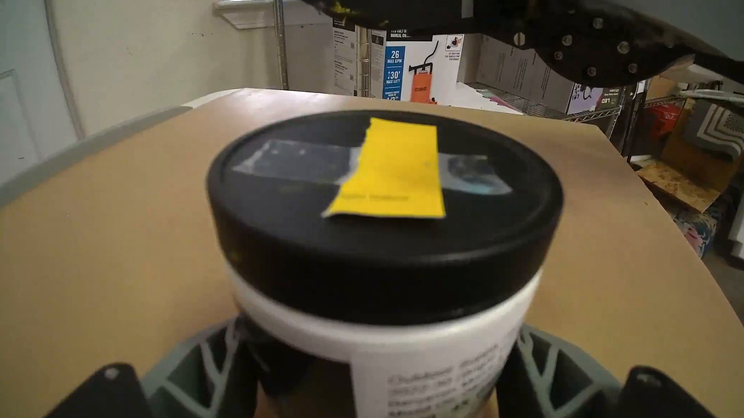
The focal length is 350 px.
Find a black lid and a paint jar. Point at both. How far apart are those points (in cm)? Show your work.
Black lid: pixel (345, 268), depth ≈ 5.2 cm
Paint jar: pixel (383, 324), depth ≈ 5.7 cm
Offset in the image plane ≈ 1.2 cm
Depth offset = 5.7 - 5.2 = 0.5 cm
Total distance = sqrt(offset in the image plane^2 + depth offset^2) = sqrt(1.2^2 + 0.5^2) = 1.3 cm
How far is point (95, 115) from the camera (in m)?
0.756
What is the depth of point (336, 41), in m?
0.778
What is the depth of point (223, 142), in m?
0.287
